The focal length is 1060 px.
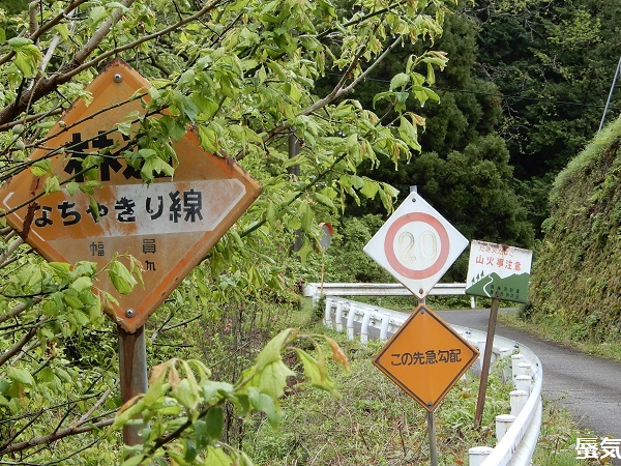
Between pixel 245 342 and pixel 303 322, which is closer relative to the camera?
pixel 245 342

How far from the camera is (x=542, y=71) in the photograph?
4720 cm

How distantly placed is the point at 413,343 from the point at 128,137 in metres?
4.50

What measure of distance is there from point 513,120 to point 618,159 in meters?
22.1

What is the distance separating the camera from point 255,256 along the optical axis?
5.35 m

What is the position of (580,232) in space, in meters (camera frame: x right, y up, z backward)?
(6.55, 0.01, -25.79)

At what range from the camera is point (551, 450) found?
9415mm

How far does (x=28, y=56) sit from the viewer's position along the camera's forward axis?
140 inches

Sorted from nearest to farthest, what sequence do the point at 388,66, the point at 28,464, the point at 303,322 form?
1. the point at 28,464
2. the point at 303,322
3. the point at 388,66

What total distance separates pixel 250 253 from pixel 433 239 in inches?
137

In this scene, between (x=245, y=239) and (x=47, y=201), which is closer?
(x=47, y=201)

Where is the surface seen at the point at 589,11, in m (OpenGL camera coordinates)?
(12.69, 10.06, -48.30)

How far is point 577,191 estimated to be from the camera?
27.2m

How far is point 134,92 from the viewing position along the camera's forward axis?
3.96 meters

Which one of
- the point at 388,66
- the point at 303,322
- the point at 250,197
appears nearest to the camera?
the point at 250,197

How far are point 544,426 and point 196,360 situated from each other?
8.35 meters

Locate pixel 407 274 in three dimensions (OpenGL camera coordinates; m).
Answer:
(0.75, -0.33, -8.26)

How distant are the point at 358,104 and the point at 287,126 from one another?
37cm

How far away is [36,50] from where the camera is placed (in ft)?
11.6

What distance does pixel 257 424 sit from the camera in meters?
13.1

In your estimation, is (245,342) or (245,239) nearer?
(245,239)

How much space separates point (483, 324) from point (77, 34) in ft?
72.1

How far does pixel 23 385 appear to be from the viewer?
4.04 meters
